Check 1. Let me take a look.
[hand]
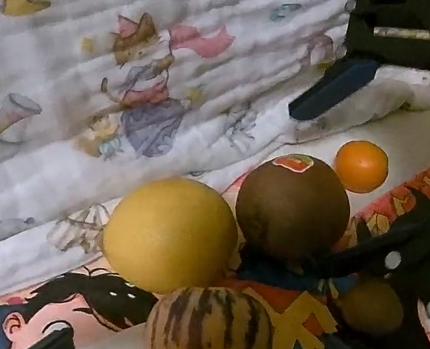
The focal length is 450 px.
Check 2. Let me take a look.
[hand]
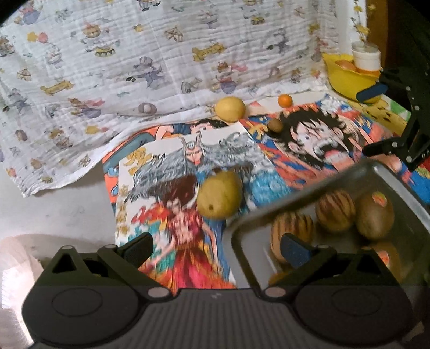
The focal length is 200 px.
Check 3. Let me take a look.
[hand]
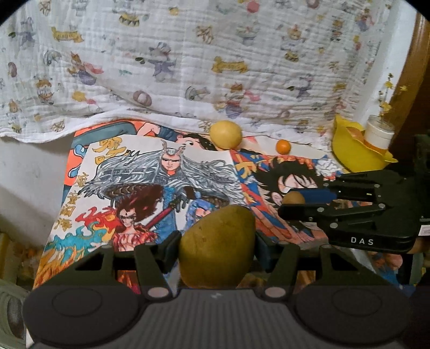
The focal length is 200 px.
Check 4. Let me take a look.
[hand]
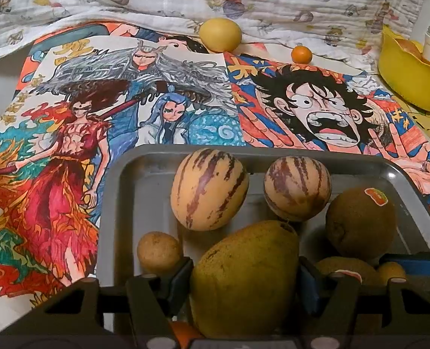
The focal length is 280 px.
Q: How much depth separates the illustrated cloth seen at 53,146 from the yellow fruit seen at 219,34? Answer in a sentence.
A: Subtracting the depth of the illustrated cloth seen at 53,146 from that of the yellow fruit seen at 219,34 gives 15.4 cm.
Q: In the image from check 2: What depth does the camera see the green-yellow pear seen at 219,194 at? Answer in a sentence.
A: The distance from the camera to the green-yellow pear seen at 219,194 is 22.6 cm.
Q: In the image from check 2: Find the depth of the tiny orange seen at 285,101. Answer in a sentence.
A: The tiny orange seen at 285,101 lies at roughly 40.9 cm from the camera.
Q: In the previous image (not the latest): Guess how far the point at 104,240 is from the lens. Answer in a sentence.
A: The point at 104,240 lies at roughly 18.5 cm from the camera.
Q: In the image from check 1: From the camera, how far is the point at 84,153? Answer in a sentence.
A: Along the camera's viewing axis, the point at 84,153 is 21.2 cm out.
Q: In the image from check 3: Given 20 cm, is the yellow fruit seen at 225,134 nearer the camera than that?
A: no
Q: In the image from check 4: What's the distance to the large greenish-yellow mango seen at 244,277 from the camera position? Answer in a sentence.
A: The scene depth at the large greenish-yellow mango seen at 244,277 is 12.0 cm.
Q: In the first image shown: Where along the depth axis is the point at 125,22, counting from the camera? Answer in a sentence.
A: The picture puts the point at 125,22 at a depth of 19.5 cm.
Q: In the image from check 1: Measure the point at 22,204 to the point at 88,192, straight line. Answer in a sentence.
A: The segment joining the point at 22,204 and the point at 88,192 has a length of 3.4 cm.
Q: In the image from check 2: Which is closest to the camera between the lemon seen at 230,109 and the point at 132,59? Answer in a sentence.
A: Comparing how far the lemon seen at 230,109 and the point at 132,59 are from the camera, the nearer is the point at 132,59.
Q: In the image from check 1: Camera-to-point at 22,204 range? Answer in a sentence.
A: Along the camera's viewing axis, the point at 22,204 is 19.8 cm out.
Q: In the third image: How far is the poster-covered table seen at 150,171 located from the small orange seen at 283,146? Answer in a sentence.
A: The vector from the poster-covered table seen at 150,171 to the small orange seen at 283,146 has a length of 28.2 cm.
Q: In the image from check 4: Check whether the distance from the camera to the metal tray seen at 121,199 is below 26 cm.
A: yes
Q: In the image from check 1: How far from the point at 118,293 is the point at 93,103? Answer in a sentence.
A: The distance from the point at 93,103 to the point at 118,293 is 9.4 cm.
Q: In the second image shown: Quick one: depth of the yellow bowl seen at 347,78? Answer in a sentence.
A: The yellow bowl seen at 347,78 has a depth from the camera of 36.8 cm.
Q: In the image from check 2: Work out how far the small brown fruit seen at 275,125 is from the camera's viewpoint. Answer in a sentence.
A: Judging by eye, the small brown fruit seen at 275,125 is 35.2 cm from the camera.
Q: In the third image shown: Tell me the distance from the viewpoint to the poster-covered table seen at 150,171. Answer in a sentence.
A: The estimated depth of the poster-covered table seen at 150,171 from the camera is 28.4 cm.
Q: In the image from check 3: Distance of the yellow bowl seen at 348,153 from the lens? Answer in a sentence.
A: Measured from the camera, the yellow bowl seen at 348,153 is 42.7 cm away.
